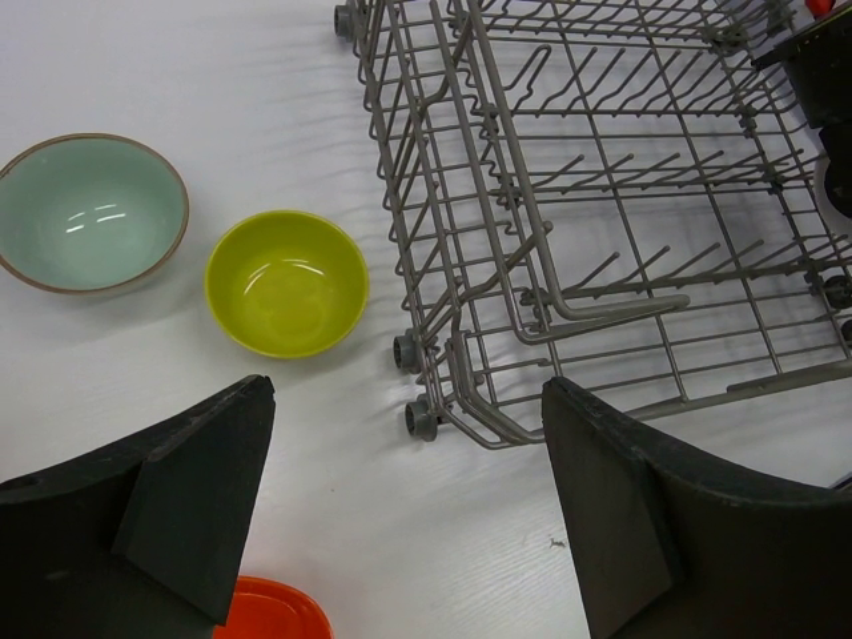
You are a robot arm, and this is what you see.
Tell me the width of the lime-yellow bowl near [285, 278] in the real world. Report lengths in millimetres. 113 mm.
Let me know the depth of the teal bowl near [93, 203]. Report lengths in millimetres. 373 mm.
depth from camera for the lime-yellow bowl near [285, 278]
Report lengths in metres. 0.41 m.
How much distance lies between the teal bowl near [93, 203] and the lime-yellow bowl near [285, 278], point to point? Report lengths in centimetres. 14 cm.
